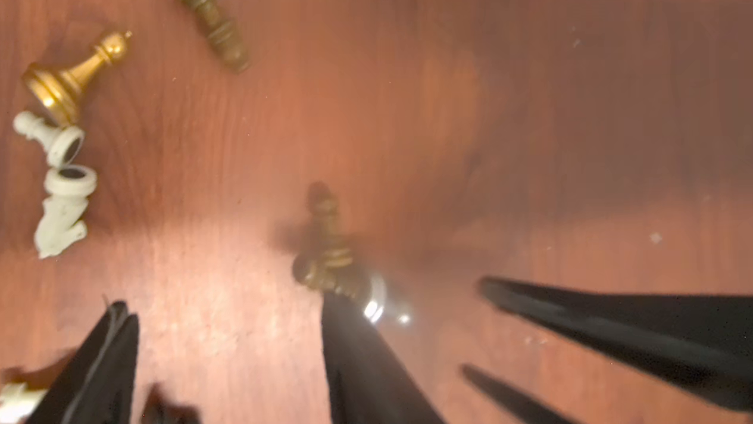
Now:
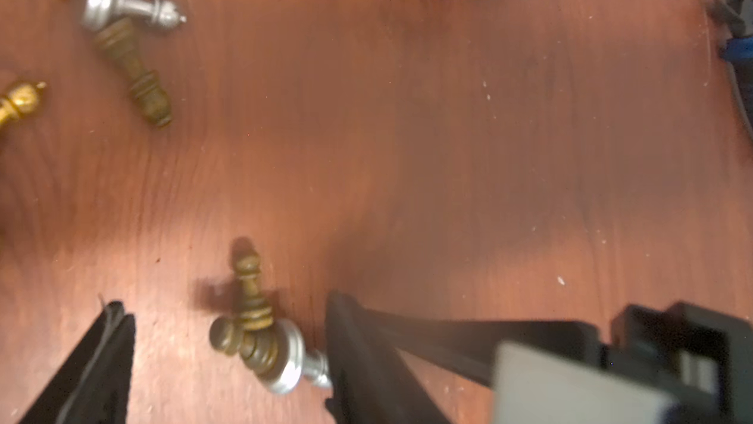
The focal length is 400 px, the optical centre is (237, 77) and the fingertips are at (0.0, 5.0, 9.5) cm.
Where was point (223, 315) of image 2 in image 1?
[304, 254]
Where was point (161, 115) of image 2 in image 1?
[239, 62]
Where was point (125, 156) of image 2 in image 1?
[205, 102]
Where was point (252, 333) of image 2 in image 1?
[333, 270]
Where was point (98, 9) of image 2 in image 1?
out of view
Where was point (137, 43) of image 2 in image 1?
out of view
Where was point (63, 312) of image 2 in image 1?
[155, 246]
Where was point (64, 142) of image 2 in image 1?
[150, 89]
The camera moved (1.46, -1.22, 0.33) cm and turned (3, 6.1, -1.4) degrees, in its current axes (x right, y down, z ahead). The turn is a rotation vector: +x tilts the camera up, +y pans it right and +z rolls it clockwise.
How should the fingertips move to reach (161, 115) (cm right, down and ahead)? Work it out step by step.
In image 1: (239, 62)
Lens distortion: small
Corrected for the turn = (239, 62) rotated by (-3, -6.1, 1.4) degrees = (196, 82)
Shift in x = 196 - 161 = 35 px
Pixels from centre = 196 - 237 = -41 px
Depth = (focal length * move right - pixels from centre * move ahead) / shift = (400 * 1.46 - (-41) * 0.33) / 35 = (584 - (-13.53)) / 35 = 597.53 / 35 = 17.1 cm
Right of the camera = (x - centre x) * depth / focal length = (161 - 237) * 17.1 / 400 = -3.2 cm
Down from the camera = (y - centre y) * depth / focal length = (115 - 77) * 17.1 / 400 = 1.6 cm
Offset = (right, down, depth) - fingertips = (-3.2, 1.6, 17.1) - (0.0, 5.0, 9.5) = (-3.2, -3.4, 7.6) cm
If I closed now, would that point be between the fingertips? no
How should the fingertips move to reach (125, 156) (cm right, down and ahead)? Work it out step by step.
In image 1: (205, 102)
Lens distortion: small
Corrected for the turn = (205, 102) rotated by (-3, -6.1, 1.4) degrees = (160, 122)
Shift in x = 160 - 125 = 35 px
Pixels from centre = 160 - 237 = -77 px
Depth = (focal length * move right - pixels from centre * move ahead) / shift = (400 * 1.46 - (-77) * 0.33) / 35 = (584 - (-25.41)) / 35 = 609.41 / 35 = 17.4 cm
Right of the camera: about -4.9 cm
Down from the camera: about 3.2 cm
Offset = (right, down, depth) - fingertips = (-4.9, 3.2, 17.4) - (0.0, 5.0, 9.5) = (-4.9, -1.8, 7.9) cm
If I closed now, would that point be between the fingertips? no
